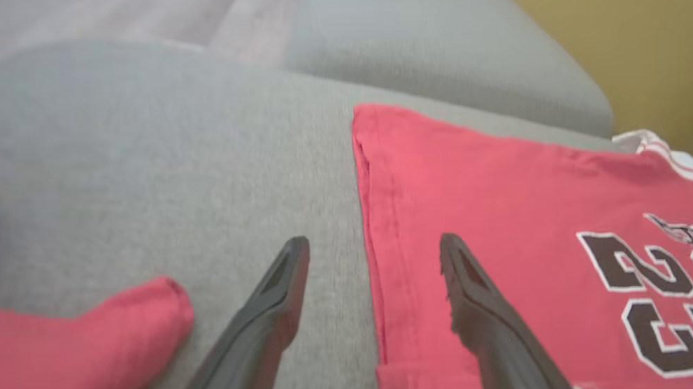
Query: Where along the depth axis is point column 142, row 70, counting from the camera? Reply in plain English.
Result: In this image, the depth of point column 142, row 70 is roughly 271 mm.
Query: Where along the depth axis is point column 328, row 316, counting from the camera? Reply in plain English.
Result: In this image, the depth of point column 328, row 316 is roughly 147 mm.
Query: Where along the depth axis is point column 452, row 67, counting from the camera? Reply in plain English.
Result: In this image, the depth of point column 452, row 67 is roughly 492 mm.
Query: Where along the depth axis is point column 190, row 321, counting from the camera? Reply in plain English.
Result: In this image, the depth of point column 190, row 321 is roughly 131 mm.
